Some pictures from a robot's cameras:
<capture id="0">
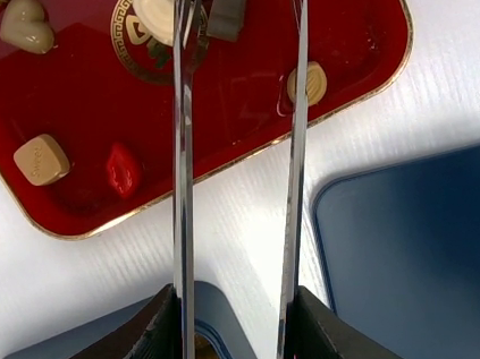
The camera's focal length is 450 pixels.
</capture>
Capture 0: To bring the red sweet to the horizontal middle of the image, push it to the right.
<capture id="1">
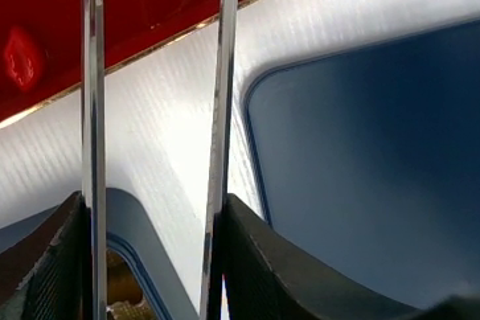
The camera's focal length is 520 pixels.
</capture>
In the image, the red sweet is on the left.
